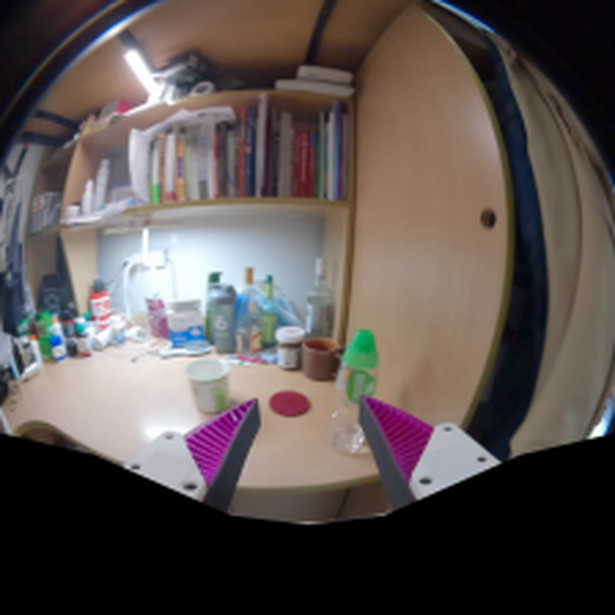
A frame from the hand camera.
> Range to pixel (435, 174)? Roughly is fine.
27 centimetres
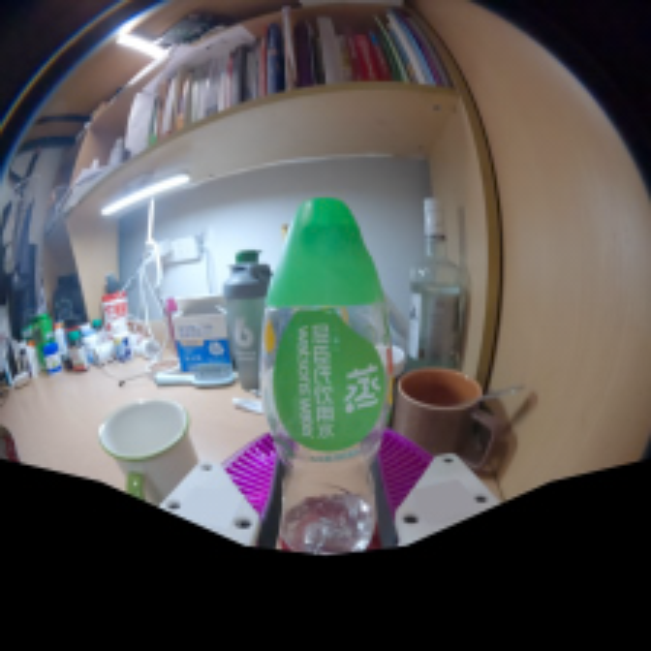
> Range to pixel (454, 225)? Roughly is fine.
34 centimetres
